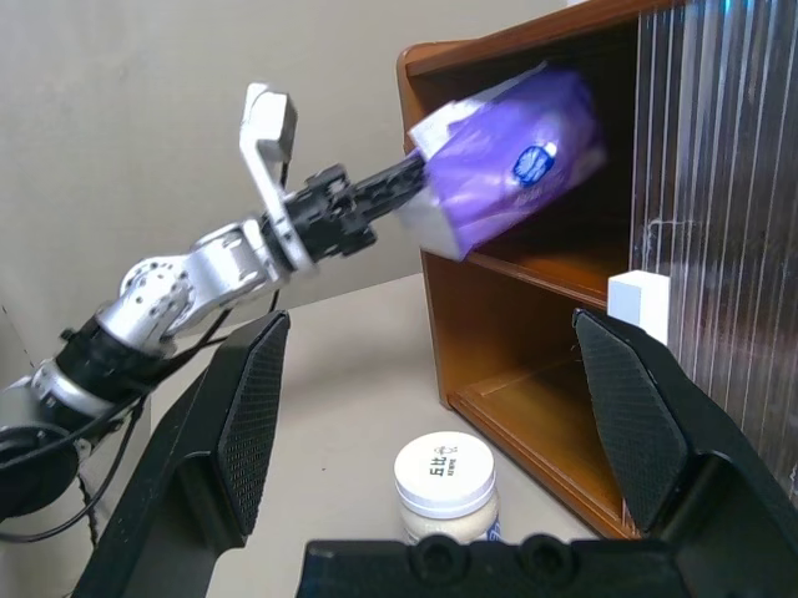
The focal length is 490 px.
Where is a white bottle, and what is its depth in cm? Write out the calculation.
Position in the image: (444, 470)
Edge pixels: (399, 493), (494, 483)
Apparent span = sqrt((494 - 399)^2 + (493 - 483)^2) = 96 px
Real span: about 4.9 cm
Distance from the camera = focal length * real span / apparent span = 490 * 4.9 / 96 = 25.0 cm
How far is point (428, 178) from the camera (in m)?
0.310
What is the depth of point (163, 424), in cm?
7.3
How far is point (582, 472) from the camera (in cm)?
32.2
